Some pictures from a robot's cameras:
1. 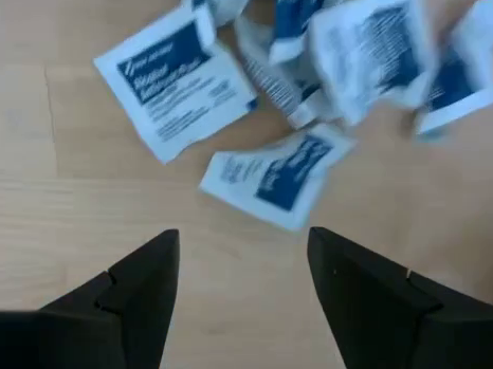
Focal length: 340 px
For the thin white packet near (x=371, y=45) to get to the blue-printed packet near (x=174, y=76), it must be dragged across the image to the left.
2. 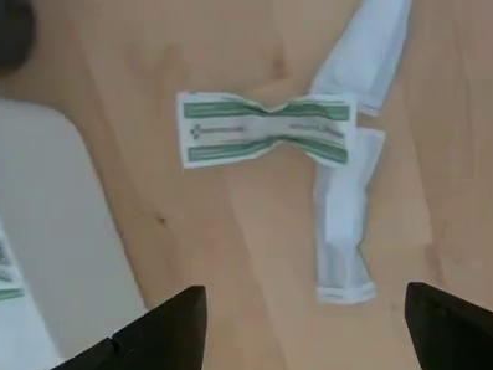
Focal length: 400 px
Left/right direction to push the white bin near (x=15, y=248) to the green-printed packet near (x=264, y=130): right.
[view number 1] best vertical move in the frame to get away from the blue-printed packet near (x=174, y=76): down
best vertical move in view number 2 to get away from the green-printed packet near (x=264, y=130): down
